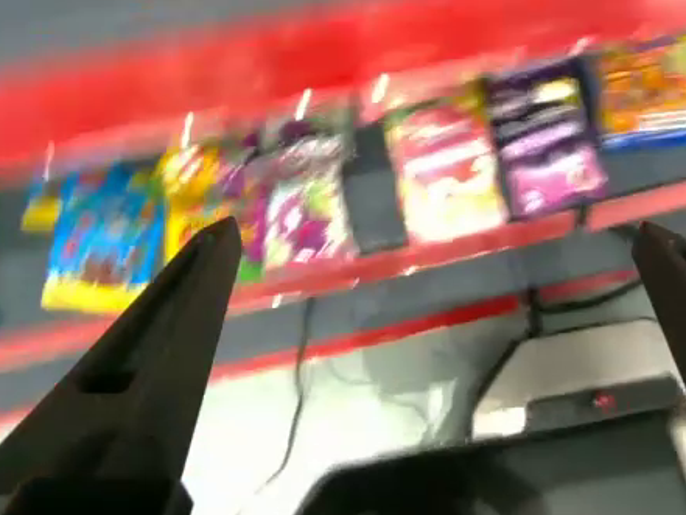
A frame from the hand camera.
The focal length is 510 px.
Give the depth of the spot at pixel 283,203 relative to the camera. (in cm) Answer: roughly 58.7 centimetres
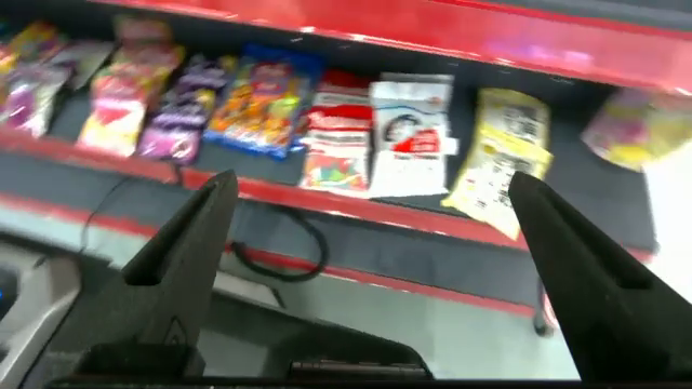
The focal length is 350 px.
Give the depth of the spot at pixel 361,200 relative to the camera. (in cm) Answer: roughly 63.6 centimetres
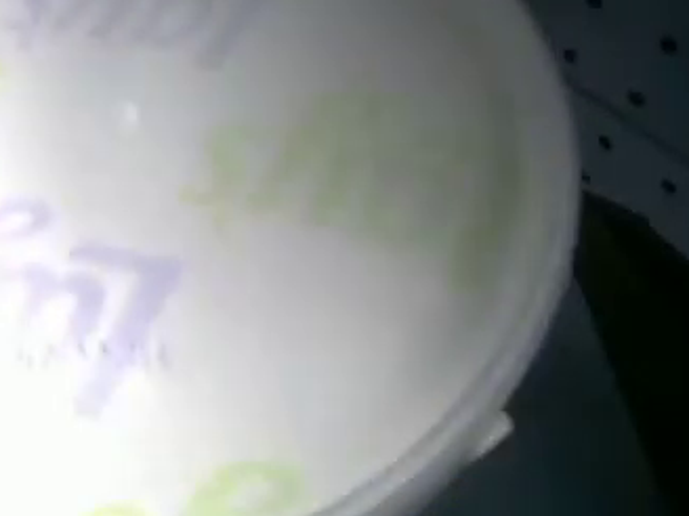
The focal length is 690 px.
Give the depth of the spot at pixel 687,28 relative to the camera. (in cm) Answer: roughly 20.6 centimetres
